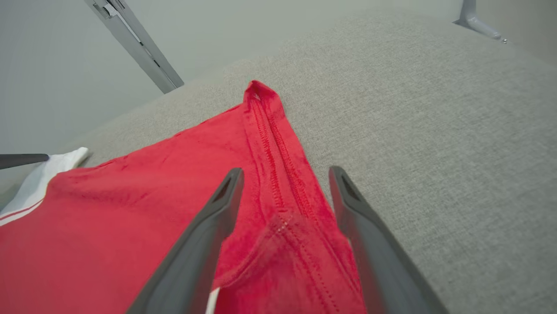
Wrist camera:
(1) Is the surface at 467,77 more remote from the camera than the surface at 320,12?
A) Yes B) No
Solution: B
(2) Tell me how far it is between the surface at 322,145 and the surface at 467,77.
A) 0.194 m B) 0.138 m C) 0.272 m
Solution: B
(3) Camera-to-hem at 270,127 range?
A) 0.380 m B) 0.187 m
Solution: B
(4) Tell me whether the surface at 322,145 is closer to the camera than the surface at 253,236.
A) Yes B) No
Solution: B
(5) For this image, determine the depth of the surface at 288,145.
A) 0.174 m B) 1.016 m C) 0.564 m D) 0.313 m
Solution: A
(6) In terms of distance to the camera, which is greater: the surface at 100,66 or the surface at 355,63?
A) the surface at 355,63 B) the surface at 100,66
Solution: B
